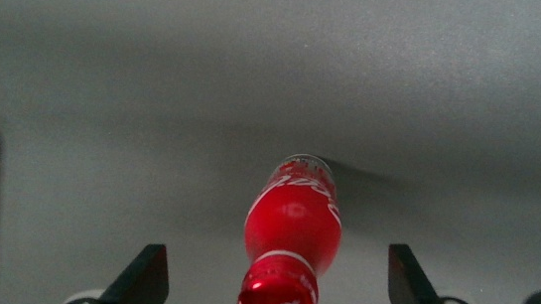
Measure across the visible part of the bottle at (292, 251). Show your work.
Actual span: about 4.1 cm
Edge pixels: (246, 247), (334, 256)
Span in pixels = sqrt((334 - 246)^2 + (256 - 247)^2) = 88 px
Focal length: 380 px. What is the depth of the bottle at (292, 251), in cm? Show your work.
Depth = focal length * actual span / span in pixels = 380 * 4.1 / 88 = 17.7 cm
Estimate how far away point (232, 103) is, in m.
0.306
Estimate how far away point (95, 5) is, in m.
0.308
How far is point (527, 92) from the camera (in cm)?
29.2
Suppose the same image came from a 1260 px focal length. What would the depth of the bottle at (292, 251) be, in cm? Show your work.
Depth = focal length * actual span / span in pixels = 1260 * 4.1 / 88 = 58.7 cm
